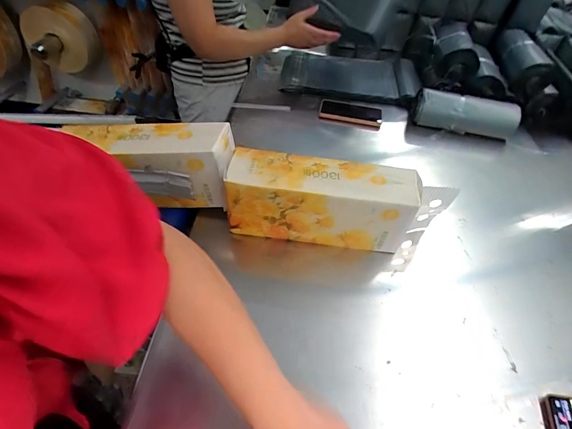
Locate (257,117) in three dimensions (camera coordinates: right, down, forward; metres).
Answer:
(-0.075, -0.255, 0.849)

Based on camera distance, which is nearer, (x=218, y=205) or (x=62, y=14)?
(x=218, y=205)

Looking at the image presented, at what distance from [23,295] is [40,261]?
0.068 ft

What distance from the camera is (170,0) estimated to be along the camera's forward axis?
27.91 inches

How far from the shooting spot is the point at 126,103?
156.7 cm

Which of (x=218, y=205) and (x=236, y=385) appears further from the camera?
(x=218, y=205)

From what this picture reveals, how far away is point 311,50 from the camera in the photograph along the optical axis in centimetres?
100.1

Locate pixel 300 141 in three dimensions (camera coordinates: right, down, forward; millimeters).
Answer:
(40, -202, 901)

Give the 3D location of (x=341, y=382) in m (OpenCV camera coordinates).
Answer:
(0.072, 0.221, 0.424)

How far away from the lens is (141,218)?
0.262 metres

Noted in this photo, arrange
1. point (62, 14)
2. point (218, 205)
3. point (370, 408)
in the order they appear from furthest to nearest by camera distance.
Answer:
point (62, 14) → point (218, 205) → point (370, 408)

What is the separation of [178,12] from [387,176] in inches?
23.30

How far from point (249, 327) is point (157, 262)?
0.376 feet

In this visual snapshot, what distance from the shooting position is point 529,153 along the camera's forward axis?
871 millimetres

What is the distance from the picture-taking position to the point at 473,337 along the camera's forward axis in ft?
1.612

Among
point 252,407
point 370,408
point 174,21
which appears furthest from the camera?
point 174,21

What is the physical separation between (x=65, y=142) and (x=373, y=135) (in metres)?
0.780

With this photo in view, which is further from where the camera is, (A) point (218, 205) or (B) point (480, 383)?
(A) point (218, 205)

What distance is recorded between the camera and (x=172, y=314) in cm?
31.4

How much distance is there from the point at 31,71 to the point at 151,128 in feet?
4.609

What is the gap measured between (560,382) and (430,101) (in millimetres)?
694

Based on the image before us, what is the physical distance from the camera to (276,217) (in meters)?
0.542

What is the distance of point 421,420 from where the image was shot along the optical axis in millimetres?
414
